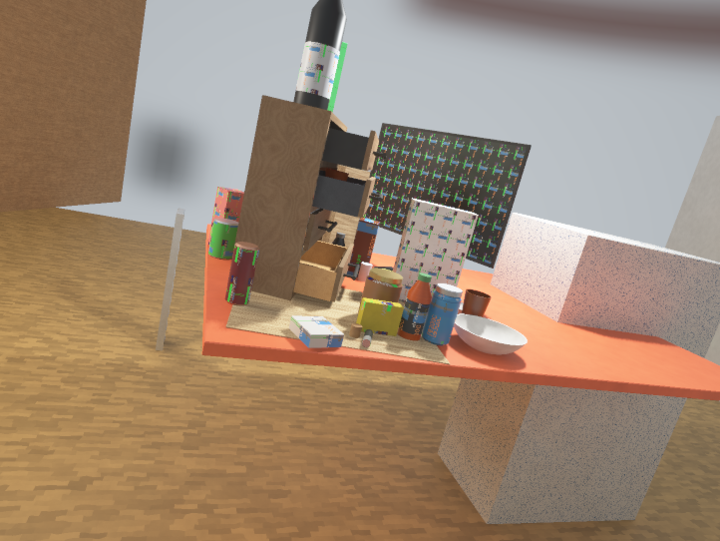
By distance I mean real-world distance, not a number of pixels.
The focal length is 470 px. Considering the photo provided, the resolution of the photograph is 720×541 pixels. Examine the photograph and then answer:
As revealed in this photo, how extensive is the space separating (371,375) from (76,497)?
5.427 feet

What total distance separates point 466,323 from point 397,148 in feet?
2.628

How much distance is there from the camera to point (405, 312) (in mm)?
1075

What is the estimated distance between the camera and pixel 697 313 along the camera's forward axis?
5.900 ft

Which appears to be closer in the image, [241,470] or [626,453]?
[241,470]

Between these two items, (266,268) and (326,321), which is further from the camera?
(266,268)

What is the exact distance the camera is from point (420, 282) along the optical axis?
106.1 cm

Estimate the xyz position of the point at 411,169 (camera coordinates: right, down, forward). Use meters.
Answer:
(0.185, -0.366, 1.696)

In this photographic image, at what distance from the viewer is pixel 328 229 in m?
1.224

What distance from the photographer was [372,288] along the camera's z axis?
1.106m

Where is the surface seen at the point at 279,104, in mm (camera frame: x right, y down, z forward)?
(-180, -372, 1044)

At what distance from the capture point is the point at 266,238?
43.70 inches

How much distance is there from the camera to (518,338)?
3.844 ft

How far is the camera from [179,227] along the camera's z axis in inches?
90.82

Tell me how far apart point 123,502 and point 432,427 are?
1.442 m

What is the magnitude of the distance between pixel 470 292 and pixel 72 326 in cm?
221.7

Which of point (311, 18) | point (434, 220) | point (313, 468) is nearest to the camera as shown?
point (311, 18)
